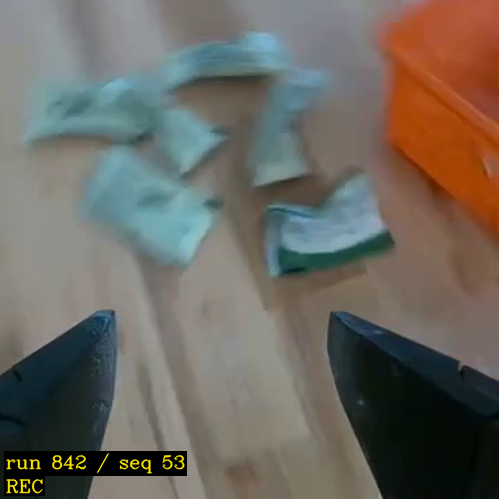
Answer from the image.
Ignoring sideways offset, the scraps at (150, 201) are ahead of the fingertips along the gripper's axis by 9.8 cm.
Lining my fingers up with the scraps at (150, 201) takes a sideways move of 2.6 cm to the left.
